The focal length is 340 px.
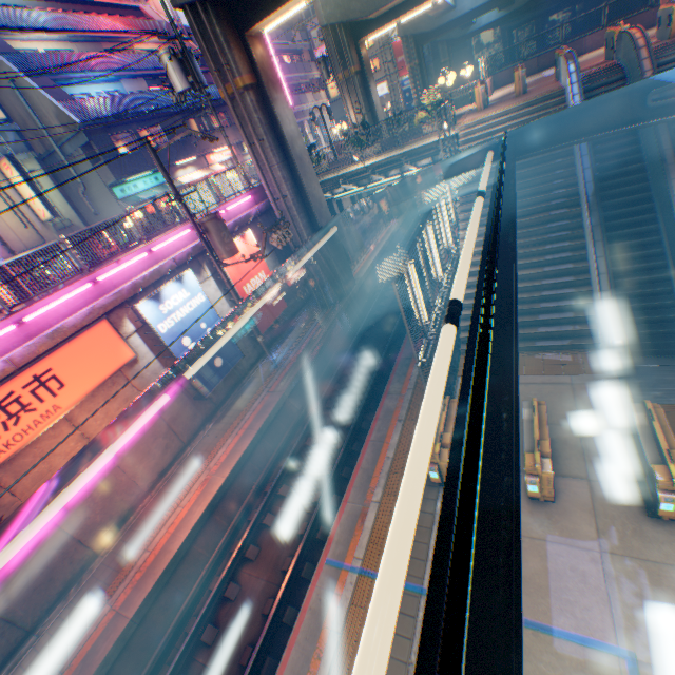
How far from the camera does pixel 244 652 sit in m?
8.09

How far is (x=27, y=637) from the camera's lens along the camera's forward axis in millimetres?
8906

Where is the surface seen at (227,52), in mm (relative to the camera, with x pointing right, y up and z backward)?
(-4426, 11458, -13555)

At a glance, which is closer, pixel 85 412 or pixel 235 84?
pixel 85 412

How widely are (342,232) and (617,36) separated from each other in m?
15.7

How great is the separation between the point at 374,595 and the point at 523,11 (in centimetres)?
7786

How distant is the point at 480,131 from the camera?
48.1ft

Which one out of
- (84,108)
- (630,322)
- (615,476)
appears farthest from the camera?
(84,108)

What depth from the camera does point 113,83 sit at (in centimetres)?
2430

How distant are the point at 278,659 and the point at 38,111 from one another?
95.9ft

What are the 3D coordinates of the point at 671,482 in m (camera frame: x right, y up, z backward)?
(5.62, -2.44, -5.68)

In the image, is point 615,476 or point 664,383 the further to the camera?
point 664,383

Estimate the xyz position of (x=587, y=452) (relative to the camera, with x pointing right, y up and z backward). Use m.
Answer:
(5.80, -2.68, -7.82)

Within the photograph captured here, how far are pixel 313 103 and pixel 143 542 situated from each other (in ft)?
161

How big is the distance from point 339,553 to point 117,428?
687cm

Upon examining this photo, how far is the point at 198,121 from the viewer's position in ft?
94.6

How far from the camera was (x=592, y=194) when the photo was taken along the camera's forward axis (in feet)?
35.4

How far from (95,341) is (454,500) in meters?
12.5

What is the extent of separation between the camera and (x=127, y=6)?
28.7m

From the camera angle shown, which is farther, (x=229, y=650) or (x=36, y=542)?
(x=36, y=542)

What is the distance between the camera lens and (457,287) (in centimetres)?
218

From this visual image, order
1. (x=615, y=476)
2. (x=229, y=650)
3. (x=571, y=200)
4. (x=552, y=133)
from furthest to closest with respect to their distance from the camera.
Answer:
(x=571, y=200)
(x=229, y=650)
(x=615, y=476)
(x=552, y=133)

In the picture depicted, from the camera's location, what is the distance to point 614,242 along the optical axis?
1105 centimetres
